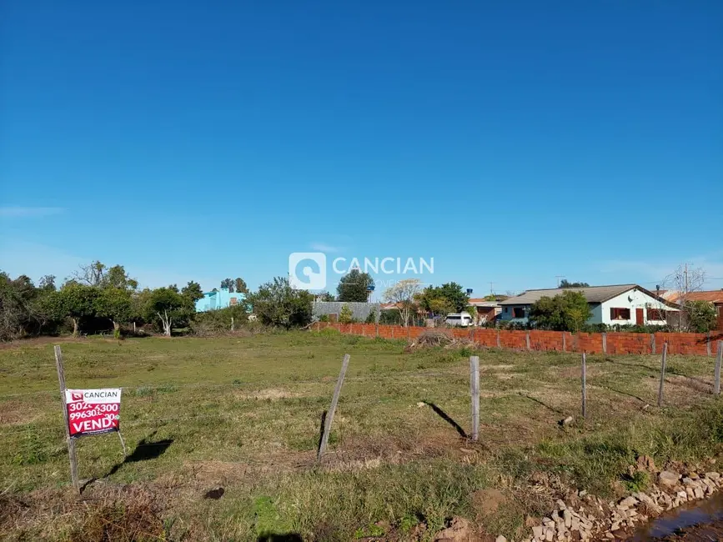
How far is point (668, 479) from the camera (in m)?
6.984
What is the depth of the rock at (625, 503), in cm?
623.8
